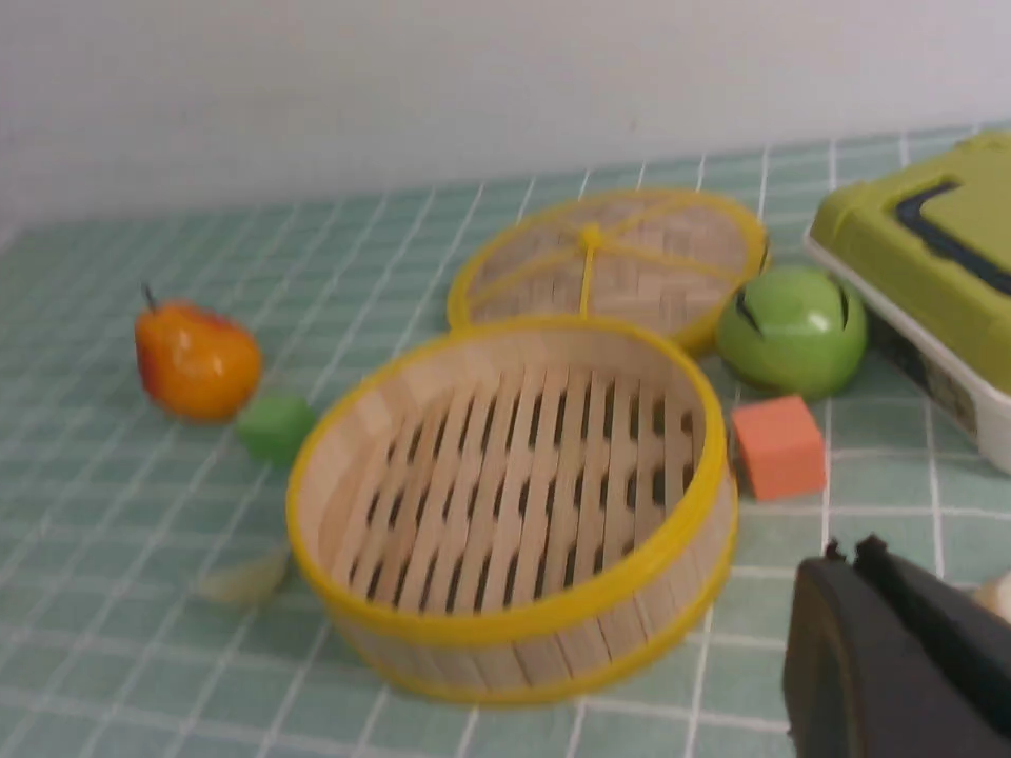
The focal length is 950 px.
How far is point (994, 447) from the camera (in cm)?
44.5
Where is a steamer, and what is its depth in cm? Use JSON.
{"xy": [518, 641], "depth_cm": 40.0}
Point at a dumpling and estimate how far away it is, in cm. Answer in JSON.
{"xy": [1008, 591], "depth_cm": 38.8}
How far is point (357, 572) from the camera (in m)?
0.487
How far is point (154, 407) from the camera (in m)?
0.726
